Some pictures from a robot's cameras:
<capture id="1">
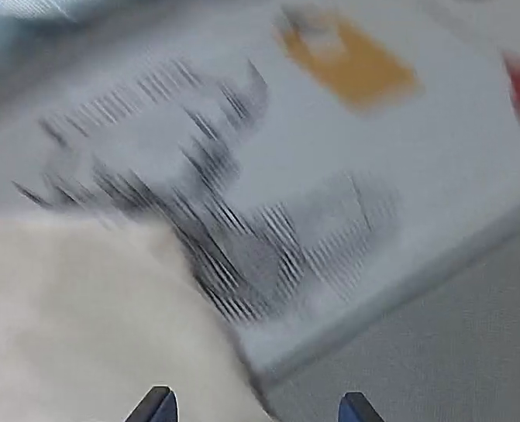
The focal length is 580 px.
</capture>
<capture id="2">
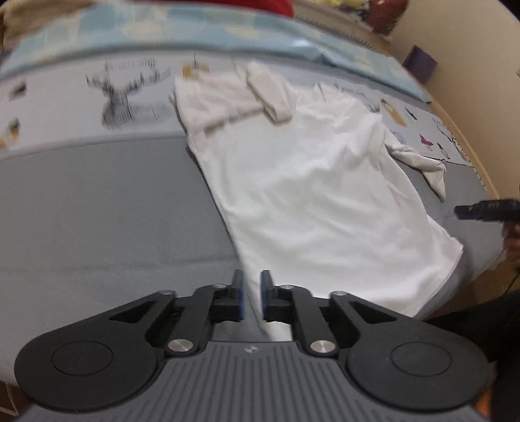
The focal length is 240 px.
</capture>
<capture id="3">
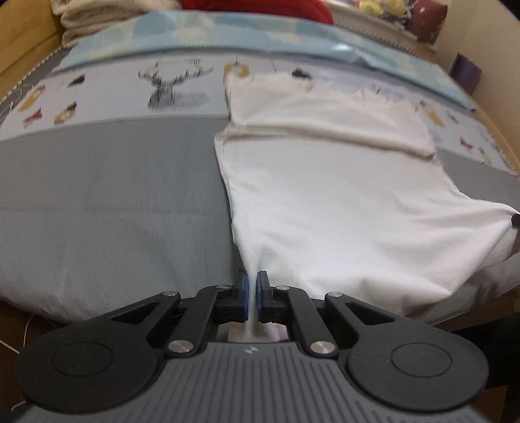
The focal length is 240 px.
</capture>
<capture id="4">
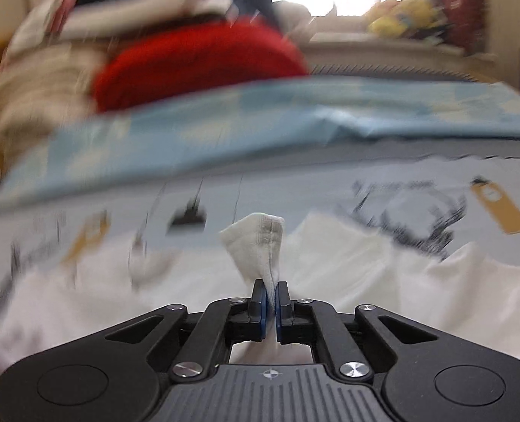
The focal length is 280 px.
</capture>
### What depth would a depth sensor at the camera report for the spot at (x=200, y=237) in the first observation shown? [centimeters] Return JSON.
{"estimate_cm": 33.4}

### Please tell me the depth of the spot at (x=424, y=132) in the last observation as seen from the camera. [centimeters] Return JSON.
{"estimate_cm": 48.4}

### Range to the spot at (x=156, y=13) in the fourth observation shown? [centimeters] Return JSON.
{"estimate_cm": 60.9}

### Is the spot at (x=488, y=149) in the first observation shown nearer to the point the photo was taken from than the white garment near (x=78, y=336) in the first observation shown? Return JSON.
{"estimate": false}

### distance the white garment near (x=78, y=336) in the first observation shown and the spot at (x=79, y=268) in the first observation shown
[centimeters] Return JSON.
{"estimate_cm": 4.1}

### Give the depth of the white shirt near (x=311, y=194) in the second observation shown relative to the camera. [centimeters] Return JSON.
{"estimate_cm": 34.4}

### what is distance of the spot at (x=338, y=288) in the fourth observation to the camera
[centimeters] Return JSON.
{"estimate_cm": 25.1}

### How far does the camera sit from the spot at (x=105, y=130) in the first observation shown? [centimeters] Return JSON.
{"estimate_cm": 41.3}

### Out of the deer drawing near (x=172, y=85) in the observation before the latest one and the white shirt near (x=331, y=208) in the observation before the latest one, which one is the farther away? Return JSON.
{"estimate": "deer drawing"}

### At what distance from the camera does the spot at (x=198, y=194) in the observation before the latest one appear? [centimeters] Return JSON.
{"estimate_cm": 31.0}

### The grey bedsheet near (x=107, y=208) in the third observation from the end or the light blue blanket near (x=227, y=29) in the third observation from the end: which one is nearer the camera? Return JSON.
{"estimate": "grey bedsheet"}

